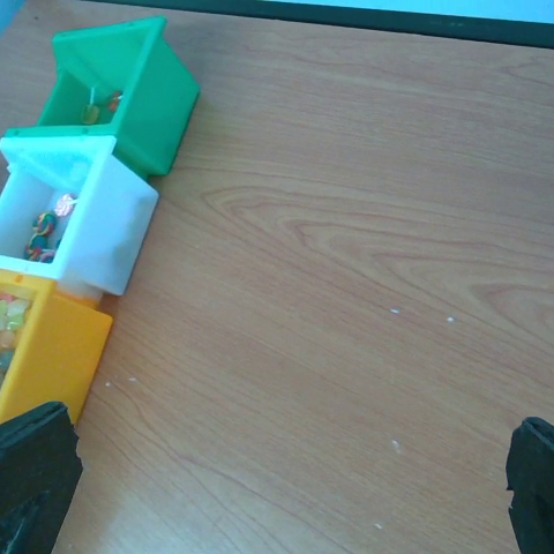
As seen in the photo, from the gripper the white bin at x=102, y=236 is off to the left.
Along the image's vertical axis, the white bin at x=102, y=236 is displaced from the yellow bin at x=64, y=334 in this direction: up.
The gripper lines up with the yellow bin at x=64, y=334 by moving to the left.
